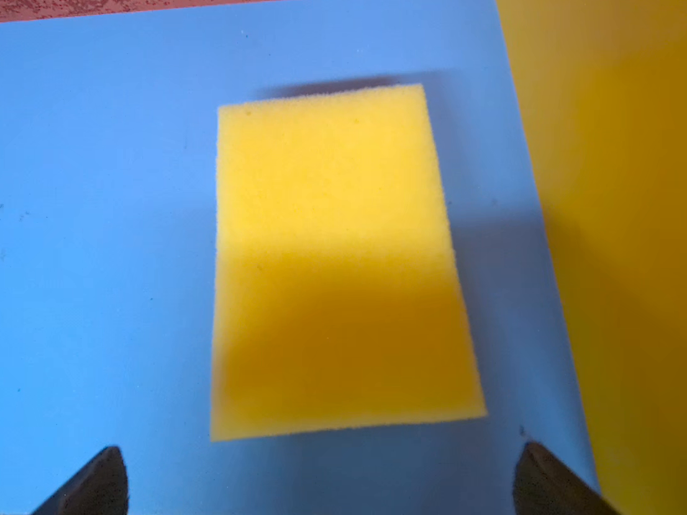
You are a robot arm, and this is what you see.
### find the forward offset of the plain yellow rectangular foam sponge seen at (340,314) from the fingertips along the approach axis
32 millimeters.

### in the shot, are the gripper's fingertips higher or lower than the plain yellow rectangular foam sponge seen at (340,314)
Lower.

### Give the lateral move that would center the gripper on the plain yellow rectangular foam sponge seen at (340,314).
6 millimeters to the right.

